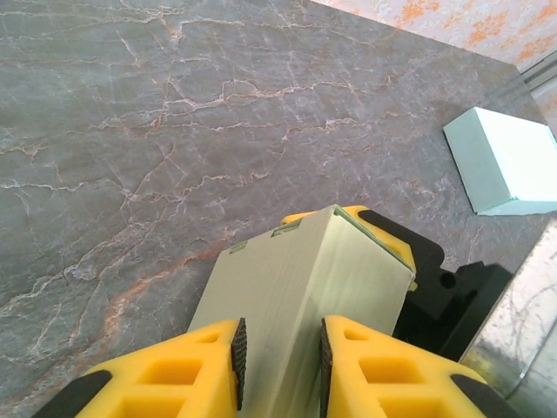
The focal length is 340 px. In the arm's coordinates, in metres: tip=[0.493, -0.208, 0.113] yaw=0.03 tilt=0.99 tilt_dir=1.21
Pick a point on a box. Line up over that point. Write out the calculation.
Box: pixel (319, 266)
Spot straight below the gripper: (278, 336)
Offset right in the image ~ 0.009 m
Offset up in the image ~ 0.019 m
Image right, in the arm's axes = (cos(yaw), sin(yaw)) = (cos(0.03), sin(0.03)) = (1.000, 0.030)
Image up, in the arm's axes = (-sin(yaw), cos(yaw)) = (-0.030, 1.000)
Move = offset right * image right + offset up * image up = 0.009 * (1.000, 0.030) + 0.019 * (-0.030, 1.000) = (0.008, 0.019) m
New position = tip + move = (0.493, -0.208) + (0.008, 0.019) = (0.501, -0.189) m
Length of the move = sqrt(0.008**2 + 0.019**2) = 0.021 m
Lined up before moving (within 0.02 m)? 0.021 >= 0.02, so no
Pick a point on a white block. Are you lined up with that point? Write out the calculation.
White block: pixel (506, 154)
Spot straight below the gripper: (278, 336)
Offset right in the image ~ 0.292 m
Offset up in the image ~ 0.183 m
Image right, in the arm's axes = (cos(yaw), sin(yaw)) = (cos(0.03), sin(0.03)) = (1.000, 0.030)
Image up, in the arm's axes = (-sin(yaw), cos(yaw)) = (-0.030, 1.000)
Move = offset right * image right + offset up * image up = 0.292 * (1.000, 0.030) + 0.183 * (-0.030, 1.000) = (0.287, 0.192) m
New position = tip + move = (0.493, -0.208) + (0.287, 0.192) = (0.780, -0.016) m
Length of the move = sqrt(0.287**2 + 0.192**2) = 0.345 m
Lined up (within 0.02 m)? 0.345 >= 0.02, so no
